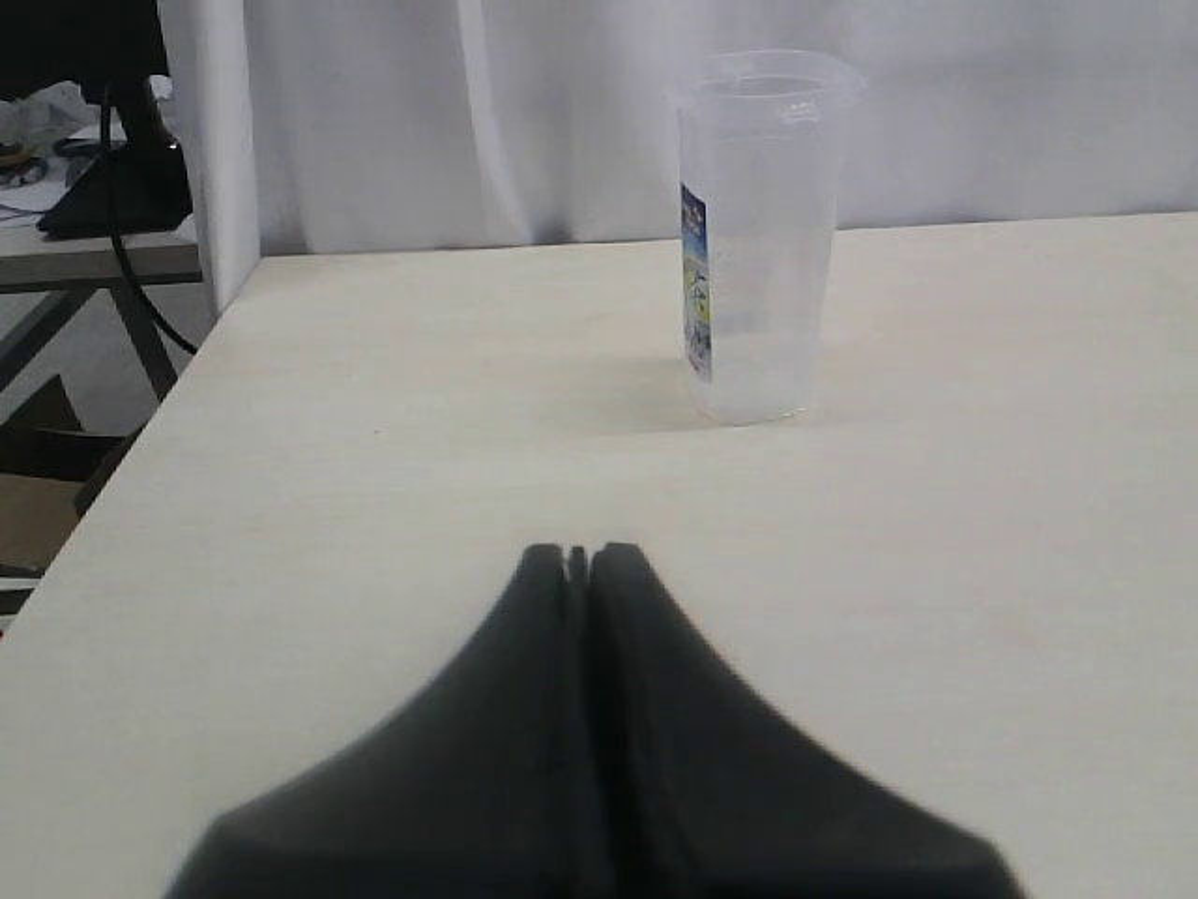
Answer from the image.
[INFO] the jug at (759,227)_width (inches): 3
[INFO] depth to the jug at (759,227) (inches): 16
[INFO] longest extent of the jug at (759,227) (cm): 18
